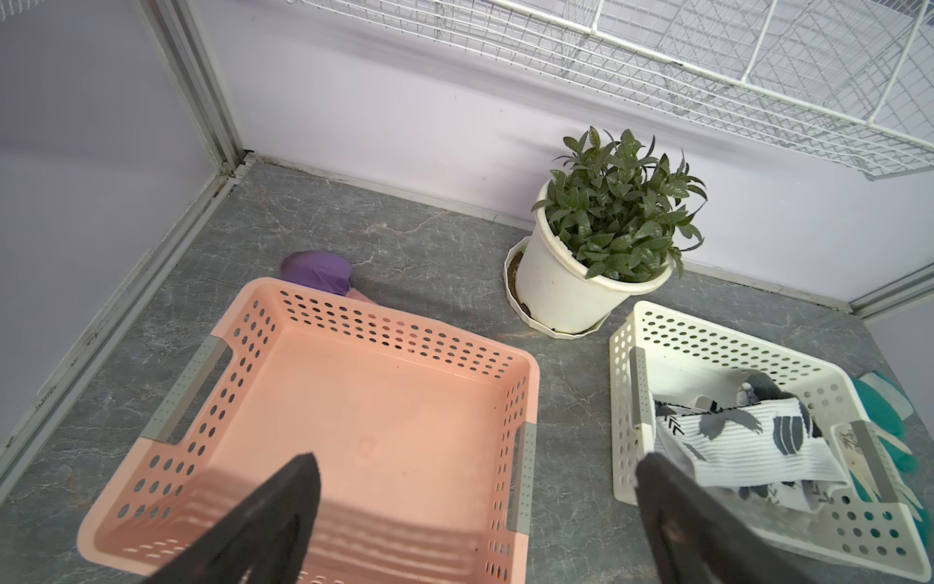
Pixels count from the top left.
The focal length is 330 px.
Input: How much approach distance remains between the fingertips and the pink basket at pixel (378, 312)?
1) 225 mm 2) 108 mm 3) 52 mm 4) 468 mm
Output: 1) 225 mm
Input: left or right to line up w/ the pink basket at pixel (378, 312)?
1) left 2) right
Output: 1) left
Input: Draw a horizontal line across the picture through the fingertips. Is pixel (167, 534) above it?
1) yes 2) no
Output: 2) no
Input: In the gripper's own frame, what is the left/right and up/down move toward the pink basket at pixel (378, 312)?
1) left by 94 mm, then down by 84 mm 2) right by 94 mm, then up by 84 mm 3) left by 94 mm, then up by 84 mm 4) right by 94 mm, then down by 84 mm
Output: 1) left by 94 mm, then down by 84 mm
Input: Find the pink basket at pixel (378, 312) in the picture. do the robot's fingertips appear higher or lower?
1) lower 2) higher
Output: 1) lower
